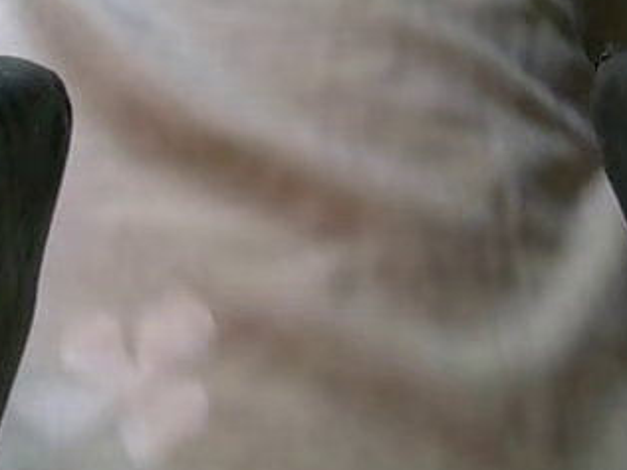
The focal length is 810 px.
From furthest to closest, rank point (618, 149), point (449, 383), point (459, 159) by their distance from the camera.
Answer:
point (459, 159)
point (449, 383)
point (618, 149)

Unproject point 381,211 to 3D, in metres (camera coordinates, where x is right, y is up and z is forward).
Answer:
(0.015, 0.005, 0.175)

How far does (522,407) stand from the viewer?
0.152 meters

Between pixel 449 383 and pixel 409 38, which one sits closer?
pixel 449 383

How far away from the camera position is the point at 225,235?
7.10 inches

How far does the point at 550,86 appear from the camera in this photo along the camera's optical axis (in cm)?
20.9

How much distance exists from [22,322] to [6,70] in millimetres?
28

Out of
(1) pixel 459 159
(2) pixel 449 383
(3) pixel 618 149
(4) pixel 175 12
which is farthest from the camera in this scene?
(4) pixel 175 12

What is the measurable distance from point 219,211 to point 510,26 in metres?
0.095

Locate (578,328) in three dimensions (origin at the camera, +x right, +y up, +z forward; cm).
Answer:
(5.4, -1.9, 16.2)

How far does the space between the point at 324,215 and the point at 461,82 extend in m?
0.052

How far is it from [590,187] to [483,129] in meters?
0.031

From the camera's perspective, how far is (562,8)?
230 millimetres

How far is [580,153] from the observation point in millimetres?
200

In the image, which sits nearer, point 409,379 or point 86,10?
point 409,379

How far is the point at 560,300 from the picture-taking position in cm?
16.6

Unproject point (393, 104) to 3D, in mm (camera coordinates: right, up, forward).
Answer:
(20, 32, 191)

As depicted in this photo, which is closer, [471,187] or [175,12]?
[471,187]

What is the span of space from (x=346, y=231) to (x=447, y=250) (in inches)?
0.87

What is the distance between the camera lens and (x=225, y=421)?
15.9cm

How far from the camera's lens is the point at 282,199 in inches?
7.12

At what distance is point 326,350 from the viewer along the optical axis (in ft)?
0.528

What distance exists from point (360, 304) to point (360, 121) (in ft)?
0.158
